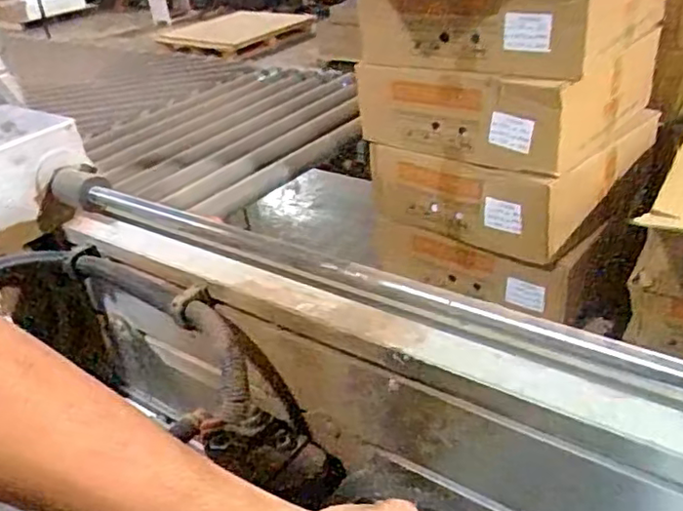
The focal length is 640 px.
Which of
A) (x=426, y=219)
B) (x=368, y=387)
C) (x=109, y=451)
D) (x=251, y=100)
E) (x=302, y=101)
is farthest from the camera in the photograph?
(x=251, y=100)

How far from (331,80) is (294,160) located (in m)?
0.442

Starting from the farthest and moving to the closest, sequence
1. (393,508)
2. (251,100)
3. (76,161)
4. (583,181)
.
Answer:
1. (251,100)
2. (583,181)
3. (76,161)
4. (393,508)

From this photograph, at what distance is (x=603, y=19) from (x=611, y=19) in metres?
0.046

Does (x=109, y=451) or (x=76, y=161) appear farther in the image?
(x=76, y=161)

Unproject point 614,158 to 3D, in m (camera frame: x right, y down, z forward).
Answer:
(0.535, -0.190, 1.246)

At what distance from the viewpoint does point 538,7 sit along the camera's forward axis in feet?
3.267

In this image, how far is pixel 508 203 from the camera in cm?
117.6

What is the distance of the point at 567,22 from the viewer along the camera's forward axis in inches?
38.41

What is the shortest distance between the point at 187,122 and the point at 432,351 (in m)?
1.553

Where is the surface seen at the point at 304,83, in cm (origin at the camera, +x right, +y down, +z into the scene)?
(-10.7, -50.3, 185.6)

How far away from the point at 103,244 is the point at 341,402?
310mm

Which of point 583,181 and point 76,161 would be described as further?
point 583,181

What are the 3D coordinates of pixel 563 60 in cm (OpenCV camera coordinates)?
(34.6, -30.4, 99.2)

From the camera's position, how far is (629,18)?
1.116m

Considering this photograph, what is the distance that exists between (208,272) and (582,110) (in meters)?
0.799

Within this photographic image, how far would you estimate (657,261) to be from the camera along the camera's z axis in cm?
109.0

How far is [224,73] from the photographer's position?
2119 millimetres

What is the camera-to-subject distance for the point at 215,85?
2117 mm

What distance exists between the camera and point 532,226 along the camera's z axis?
117.0 centimetres

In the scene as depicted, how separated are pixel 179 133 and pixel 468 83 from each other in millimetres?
1012

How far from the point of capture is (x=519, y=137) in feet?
3.674
